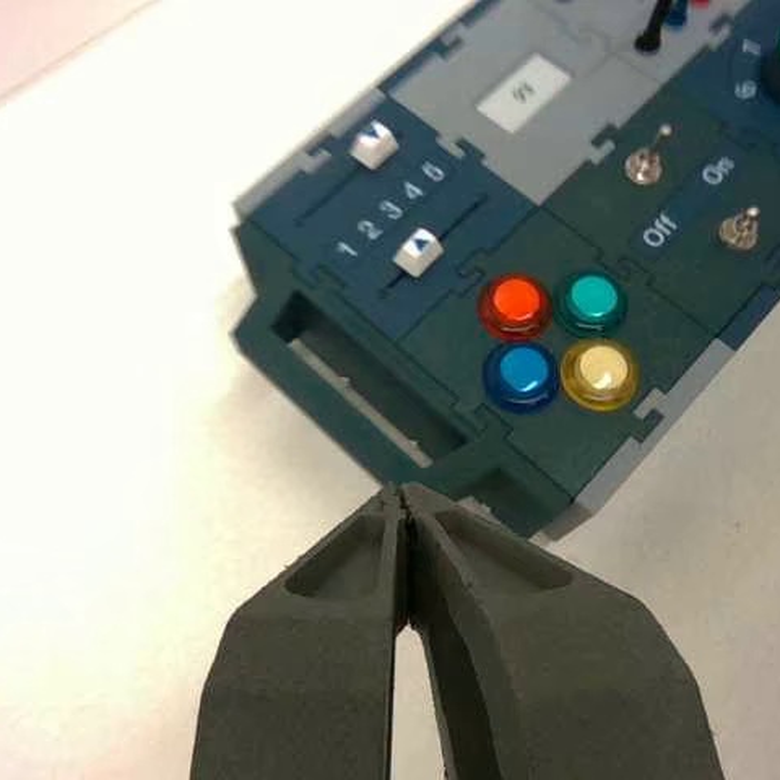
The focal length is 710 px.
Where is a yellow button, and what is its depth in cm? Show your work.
Position in the image: (598, 369)
Opposite edges: (563, 375), (637, 375)
Size in pixels = 637 - 563 = 74 px
Physical size: about 3.1 cm
Depth = focal length * physical size / size in pixels = 710 * 3.1 / 74 = 29.7 cm
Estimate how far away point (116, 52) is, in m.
0.495
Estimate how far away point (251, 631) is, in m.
0.079
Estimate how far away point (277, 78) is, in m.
0.481
